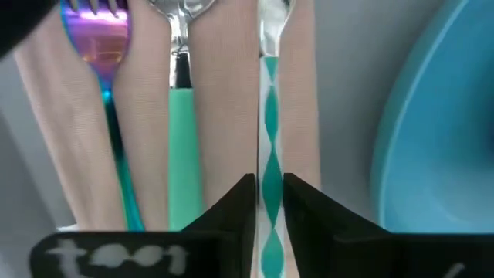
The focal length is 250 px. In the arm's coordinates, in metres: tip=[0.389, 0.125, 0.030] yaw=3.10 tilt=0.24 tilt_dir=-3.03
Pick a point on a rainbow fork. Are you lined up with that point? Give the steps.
Rainbow fork: at (104, 86)
Going straight down, the gripper lands at: (256, 162)
Gap right in the picture ≈ -0.069 m
Gap up in the picture ≈ 0.041 m
Picture right, in the arm's axes = (cos(yaw), sin(yaw)) = (cos(3.10), sin(3.10)) = (-0.999, 0.042)
Picture up, in the arm's axes = (-sin(yaw), cos(yaw)) = (-0.042, -0.999)
Move = gap right × picture right + gap up × picture up = -0.069 × (-0.999, 0.042) + 0.041 × (-0.042, -0.999) = (0.067, -0.044) m
Goal = tip + move = (0.389, 0.125) + (0.067, -0.044) = (0.456, 0.081) m
Distance to move = √(0.067² + (-0.044)²) = 0.080 m
Lined up (within 0.02 m)? 0.080 ≥ 0.02, so no
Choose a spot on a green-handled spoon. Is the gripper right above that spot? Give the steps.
Green-handled spoon: at (183, 116)
Going straight down, the gripper lands at: (256, 162)
Gap right in the picture ≈ -0.036 m
Gap up in the picture ≈ 0.027 m
Picture right, in the arm's axes = (cos(yaw), sin(yaw)) = (cos(3.10), sin(3.10)) = (-0.999, 0.042)
Picture up, in the arm's axes = (-sin(yaw), cos(yaw)) = (-0.042, -0.999)
Move = gap right × picture right + gap up × picture up = -0.036 × (-0.999, 0.042) + 0.027 × (-0.042, -0.999) = (0.035, -0.028) m
Goal = tip + move = (0.389, 0.125) + (0.035, -0.028) = (0.424, 0.097) m
Distance to move = √(0.035² + (-0.028)²) = 0.045 m
Lined up (within 0.02 m)? 0.045 ≥ 0.02, so no
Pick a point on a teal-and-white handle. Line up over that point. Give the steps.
Teal-and-white handle: at (270, 116)
Going straight down, the gripper lands at: (256, 162)
Gap right in the picture ≈ 0.008 m
Gap up in the picture ≈ 0.024 m
Picture right, in the arm's axes = (cos(yaw), sin(yaw)) = (cos(3.10), sin(3.10)) = (-0.999, 0.042)
Picture up, in the arm's axes = (-sin(yaw), cos(yaw)) = (-0.042, -0.999)
Move = gap right × picture right + gap up × picture up = 0.008 × (-0.999, 0.042) + 0.024 × (-0.042, -0.999) = (-0.009, -0.024) m
Goal = tip + move = (0.389, 0.125) + (-0.009, -0.024) = (0.380, 0.101) m
Distance to move = √((-0.009)² + (-0.024)²) = 0.026 m
Lined up before the move (within 0.02 m)? 0.026 ≥ 0.02, so no
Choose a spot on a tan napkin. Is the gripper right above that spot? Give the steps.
Tan napkin: at (228, 101)
Going straight down, the gripper lands at: (256, 162)
Gap right in the picture ≈ -0.014 m
Gap up in the picture ≈ 0.032 m
Picture right, in the arm's axes = (cos(yaw), sin(yaw)) = (cos(3.10), sin(3.10)) = (-0.999, 0.042)
Picture up, in the arm's axes = (-sin(yaw), cos(yaw)) = (-0.042, -0.999)
Move = gap right × picture right + gap up × picture up = -0.014 × (-0.999, 0.042) + 0.032 × (-0.042, -0.999) = (0.013, -0.033) m
Goal = tip + move = (0.389, 0.125) + (0.013, -0.033) = (0.402, 0.092) m
Distance to move = √(0.013² + (-0.033)²) = 0.035 m
Lined up (within 0.02 m)? 0.035 ≥ 0.02, so no
